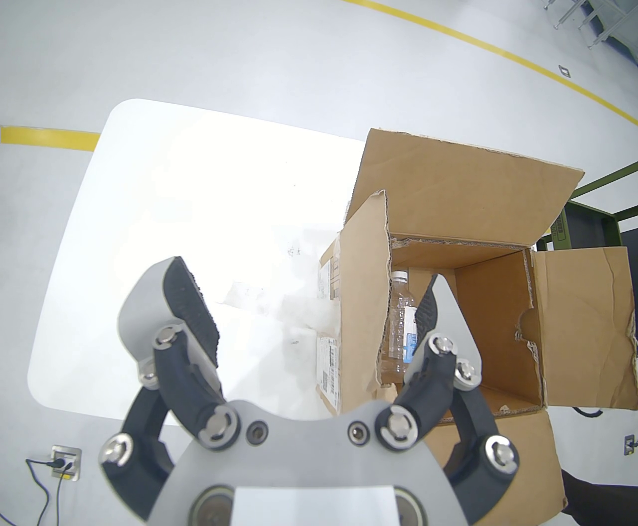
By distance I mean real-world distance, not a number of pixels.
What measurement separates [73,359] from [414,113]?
1.783 metres

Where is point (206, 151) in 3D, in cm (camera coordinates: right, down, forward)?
(-20.9, -22.9, 46.7)

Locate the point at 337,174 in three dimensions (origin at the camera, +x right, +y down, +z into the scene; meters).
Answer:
(0.057, -0.195, 0.505)

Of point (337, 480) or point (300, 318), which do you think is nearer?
point (337, 480)

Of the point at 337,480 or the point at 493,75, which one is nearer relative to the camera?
the point at 337,480

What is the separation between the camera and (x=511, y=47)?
1.741 m

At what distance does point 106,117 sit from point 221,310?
1.298 m

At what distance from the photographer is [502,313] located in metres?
0.385

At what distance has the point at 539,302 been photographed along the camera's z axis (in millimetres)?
334

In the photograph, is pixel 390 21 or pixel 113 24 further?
pixel 390 21

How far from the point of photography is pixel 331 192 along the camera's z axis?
0.494 metres

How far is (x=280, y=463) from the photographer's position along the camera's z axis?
0.053 meters

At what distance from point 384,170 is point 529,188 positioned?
7.80 inches

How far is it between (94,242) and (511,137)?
2.206 m

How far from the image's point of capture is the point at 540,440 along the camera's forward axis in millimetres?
280

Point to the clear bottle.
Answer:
[398, 319]

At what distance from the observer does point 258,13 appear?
132.3 centimetres

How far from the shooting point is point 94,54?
109.5cm
